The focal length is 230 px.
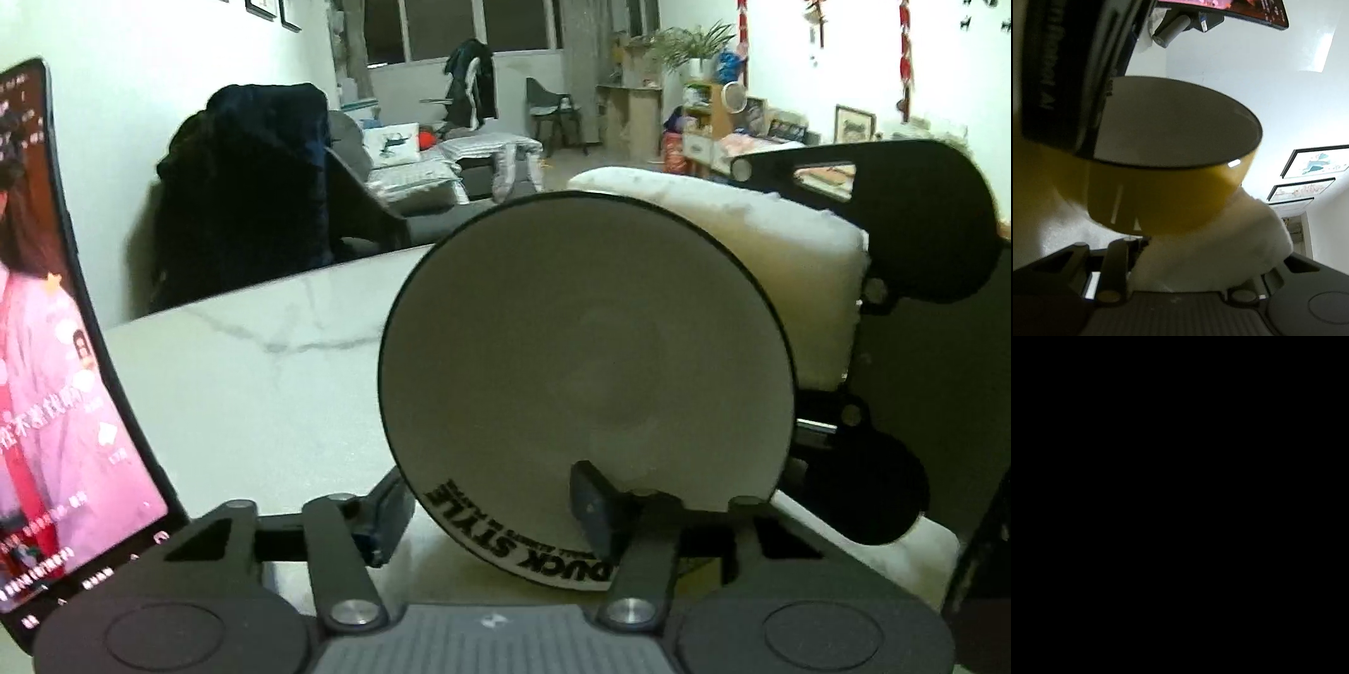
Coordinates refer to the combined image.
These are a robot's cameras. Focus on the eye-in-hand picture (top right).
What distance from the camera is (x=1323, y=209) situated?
3.080m

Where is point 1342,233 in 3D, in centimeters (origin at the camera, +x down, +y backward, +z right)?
(92.4, -262.1, 233.4)

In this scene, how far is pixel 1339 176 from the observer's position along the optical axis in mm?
2091

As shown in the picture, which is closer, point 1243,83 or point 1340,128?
point 1243,83

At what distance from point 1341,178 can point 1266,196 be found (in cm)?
93.4

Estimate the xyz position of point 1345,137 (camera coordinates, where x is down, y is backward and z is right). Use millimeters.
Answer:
(-244, -1424, 1254)

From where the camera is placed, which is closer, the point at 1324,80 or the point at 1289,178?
the point at 1324,80

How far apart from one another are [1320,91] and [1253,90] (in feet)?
1.310

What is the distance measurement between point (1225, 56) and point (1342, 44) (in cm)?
57.8

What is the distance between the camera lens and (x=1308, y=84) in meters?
1.009

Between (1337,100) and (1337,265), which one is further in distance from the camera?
(1337,265)

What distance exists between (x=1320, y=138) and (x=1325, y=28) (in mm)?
936

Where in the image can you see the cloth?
[1217, 239]

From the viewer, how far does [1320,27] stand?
69.6 cm

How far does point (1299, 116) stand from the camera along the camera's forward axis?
1255 mm

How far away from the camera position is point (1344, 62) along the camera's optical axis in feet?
2.735

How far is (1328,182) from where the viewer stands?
89.16 inches

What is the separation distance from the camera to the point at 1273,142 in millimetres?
1523
